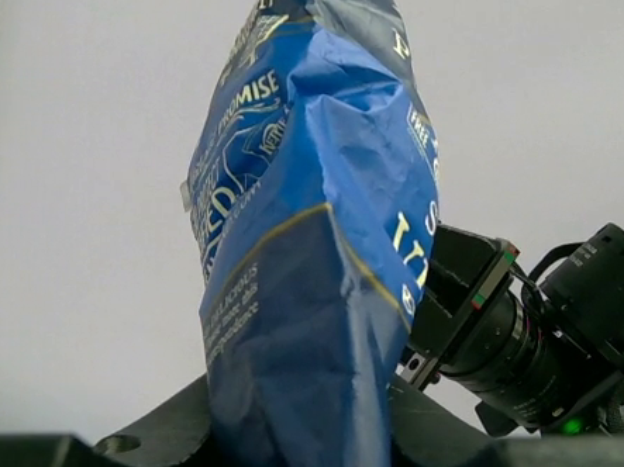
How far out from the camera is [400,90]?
109 millimetres

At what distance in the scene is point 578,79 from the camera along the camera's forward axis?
0.58 m

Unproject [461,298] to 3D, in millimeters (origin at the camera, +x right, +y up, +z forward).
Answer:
(64, -28, 234)

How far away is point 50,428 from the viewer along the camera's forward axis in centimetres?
73.5

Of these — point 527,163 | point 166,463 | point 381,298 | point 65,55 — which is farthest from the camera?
point 65,55

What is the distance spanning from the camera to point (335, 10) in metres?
0.11

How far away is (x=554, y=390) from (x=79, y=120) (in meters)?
0.61

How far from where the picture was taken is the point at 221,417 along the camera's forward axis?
83 mm

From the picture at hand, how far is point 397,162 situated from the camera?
0.10 m

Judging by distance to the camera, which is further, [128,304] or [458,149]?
[128,304]

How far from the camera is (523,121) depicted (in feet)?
1.95

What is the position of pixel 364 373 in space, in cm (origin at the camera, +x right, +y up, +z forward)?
(0.7, -1.9, 7.2)

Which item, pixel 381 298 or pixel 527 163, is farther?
pixel 527 163

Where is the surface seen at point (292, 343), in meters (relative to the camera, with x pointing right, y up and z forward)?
(-0.003, -0.016, 0.078)

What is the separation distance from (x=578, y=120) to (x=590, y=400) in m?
0.39

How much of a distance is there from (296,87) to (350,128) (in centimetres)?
1.3

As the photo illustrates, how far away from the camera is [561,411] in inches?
11.59

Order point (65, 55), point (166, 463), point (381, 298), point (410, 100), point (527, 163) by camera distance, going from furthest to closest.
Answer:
point (65, 55) > point (527, 163) > point (410, 100) > point (381, 298) > point (166, 463)

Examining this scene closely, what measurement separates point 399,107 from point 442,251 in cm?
13.9

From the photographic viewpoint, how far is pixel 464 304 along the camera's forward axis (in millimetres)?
234

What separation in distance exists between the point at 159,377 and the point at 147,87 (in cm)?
35.7

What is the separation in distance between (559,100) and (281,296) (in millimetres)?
588

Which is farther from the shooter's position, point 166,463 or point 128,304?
point 128,304
